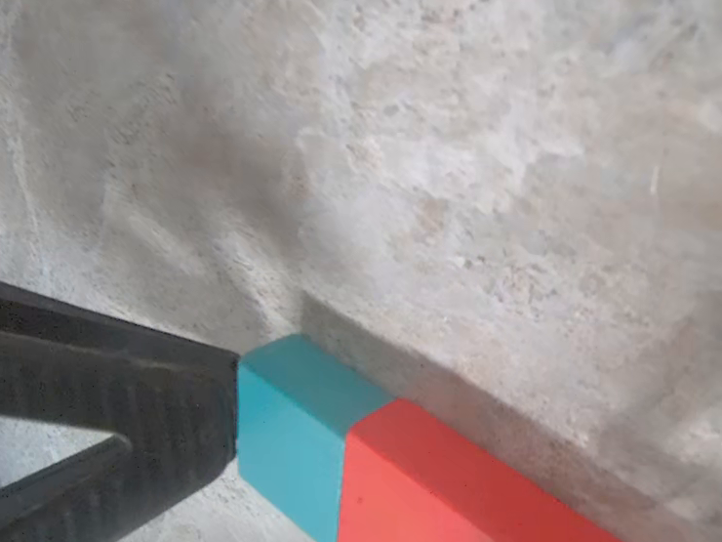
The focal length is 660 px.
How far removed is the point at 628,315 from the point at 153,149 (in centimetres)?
13.0

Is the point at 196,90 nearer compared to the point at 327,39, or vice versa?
the point at 327,39

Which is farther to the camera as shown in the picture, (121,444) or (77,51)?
(77,51)

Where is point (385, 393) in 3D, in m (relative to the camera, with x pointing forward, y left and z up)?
(0.135, -0.006, -0.023)

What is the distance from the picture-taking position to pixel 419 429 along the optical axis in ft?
0.40

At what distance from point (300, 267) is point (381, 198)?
31mm

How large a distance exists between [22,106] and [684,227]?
0.680ft

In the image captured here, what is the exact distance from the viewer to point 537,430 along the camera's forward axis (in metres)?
0.11

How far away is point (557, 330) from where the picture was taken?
102 mm

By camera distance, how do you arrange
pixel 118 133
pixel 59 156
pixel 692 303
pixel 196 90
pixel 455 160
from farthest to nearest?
pixel 59 156 > pixel 118 133 > pixel 196 90 > pixel 455 160 > pixel 692 303

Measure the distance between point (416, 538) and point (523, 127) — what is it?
0.07 m

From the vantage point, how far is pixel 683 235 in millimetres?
82

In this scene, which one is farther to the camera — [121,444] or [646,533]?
[121,444]

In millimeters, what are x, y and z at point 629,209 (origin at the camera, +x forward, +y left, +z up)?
(87, -38, 8)

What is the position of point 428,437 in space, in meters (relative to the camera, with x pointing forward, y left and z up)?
(0.121, -0.013, -0.028)

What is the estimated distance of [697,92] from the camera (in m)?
0.08

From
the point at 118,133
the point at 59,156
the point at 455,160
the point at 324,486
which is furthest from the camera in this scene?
the point at 59,156

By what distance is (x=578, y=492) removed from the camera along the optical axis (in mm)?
108

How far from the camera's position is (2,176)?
258mm

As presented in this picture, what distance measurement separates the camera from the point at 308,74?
13.2 cm

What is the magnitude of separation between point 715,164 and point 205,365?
105mm

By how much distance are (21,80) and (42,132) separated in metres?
0.01

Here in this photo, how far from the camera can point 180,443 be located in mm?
138
